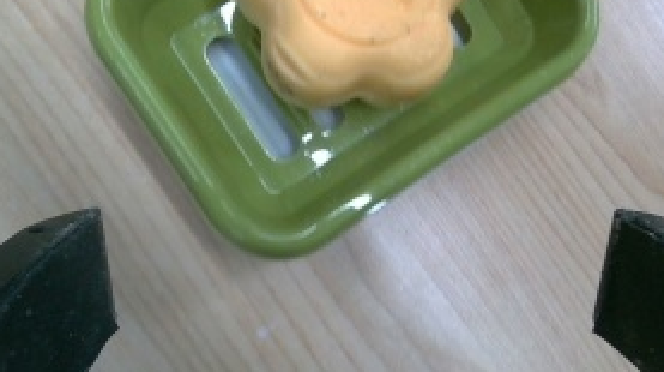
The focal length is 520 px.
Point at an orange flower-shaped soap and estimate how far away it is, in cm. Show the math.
Location: (353, 3)
Edge pixels: (245, 16), (451, 16)
Size in the image = 451 - 245 = 206 px
Physical size ≈ 5.3 cm
Distance = focal length · physical size / size in the image = 520 · 5.3 / 206 = 13.4 cm
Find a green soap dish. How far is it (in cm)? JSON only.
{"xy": [214, 183], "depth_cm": 12.4}
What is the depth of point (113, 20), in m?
0.13
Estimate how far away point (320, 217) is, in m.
0.13
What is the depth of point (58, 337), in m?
0.07
